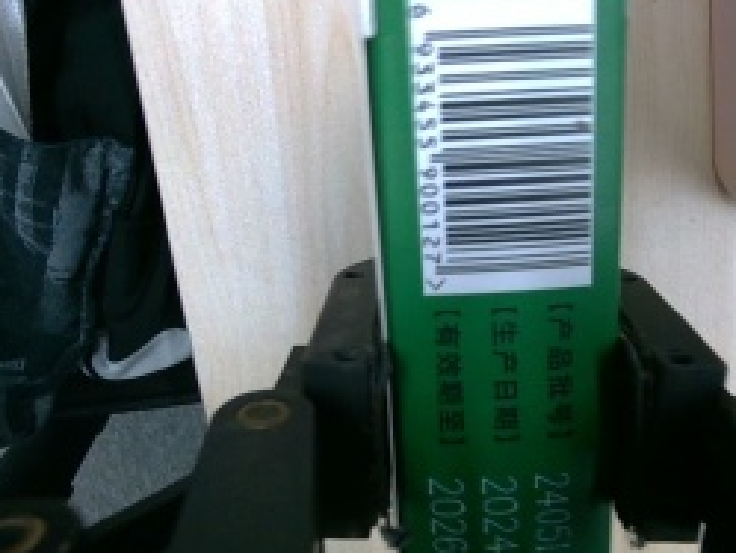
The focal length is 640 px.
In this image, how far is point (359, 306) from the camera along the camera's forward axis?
93 mm

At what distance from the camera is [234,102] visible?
0.20m

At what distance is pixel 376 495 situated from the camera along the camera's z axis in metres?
0.08

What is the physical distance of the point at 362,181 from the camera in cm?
20.9

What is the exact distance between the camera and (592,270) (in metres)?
0.08

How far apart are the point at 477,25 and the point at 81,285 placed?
0.25 m

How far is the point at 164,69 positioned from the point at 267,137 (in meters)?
0.04

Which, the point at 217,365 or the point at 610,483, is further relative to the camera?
the point at 217,365

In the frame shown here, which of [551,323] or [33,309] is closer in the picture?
[551,323]

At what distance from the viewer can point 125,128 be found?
0.858ft

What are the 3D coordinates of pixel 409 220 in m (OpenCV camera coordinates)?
(0.005, -0.007, 0.077)

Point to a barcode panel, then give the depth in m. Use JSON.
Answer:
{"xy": [515, 140], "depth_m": 0.074}

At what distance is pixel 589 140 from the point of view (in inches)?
2.90

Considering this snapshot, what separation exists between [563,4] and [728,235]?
16.9 centimetres

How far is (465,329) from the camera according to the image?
81 millimetres

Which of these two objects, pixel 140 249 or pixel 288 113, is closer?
pixel 288 113

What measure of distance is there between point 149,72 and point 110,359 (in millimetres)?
161

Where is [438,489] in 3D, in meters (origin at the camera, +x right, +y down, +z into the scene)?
(0.010, 0.029, 0.087)
